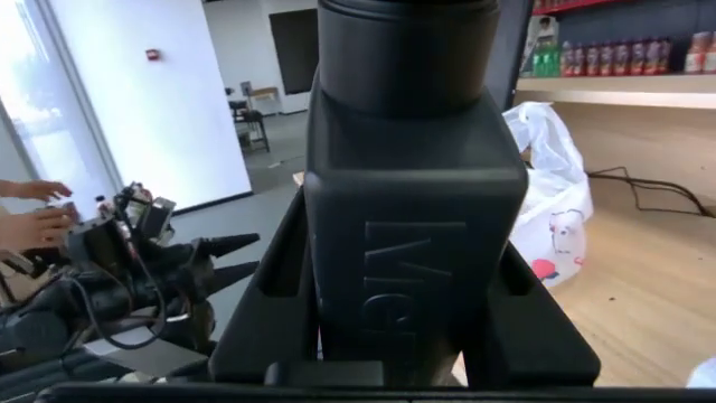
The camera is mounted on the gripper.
Which is nearer to us in this shot, the spot at pixel (581, 300) or the spot at pixel (307, 331)?
A) the spot at pixel (581, 300)
B) the spot at pixel (307, 331)
-> B)
I want to know how far the spot at pixel (544, 113) is from the camera.
A) 23cm
B) 48cm
-> B)
How far does the camera sit from the spot at pixel (191, 35)?
A) 209cm
B) 314cm
C) 706cm
D) 471cm
-> B)
Which of these two is further from the camera: the spot at pixel (402, 109), the spot at pixel (177, 72)?
A) the spot at pixel (402, 109)
B) the spot at pixel (177, 72)
-> B)
Check whether the distance from the camera to the spot at pixel (576, 99) is below 80cm.
A) Yes
B) No
-> A)
What distance is there between the spot at pixel (576, 99) and the spot at pixel (177, 72)?
A) 337cm
B) 892cm
C) 207cm
D) 548cm
-> A)
Tell me the distance between the spot at pixel (544, 113) and the spot at pixel (307, 331).
A) 50cm
B) 14cm
C) 97cm
D) 26cm
-> A)
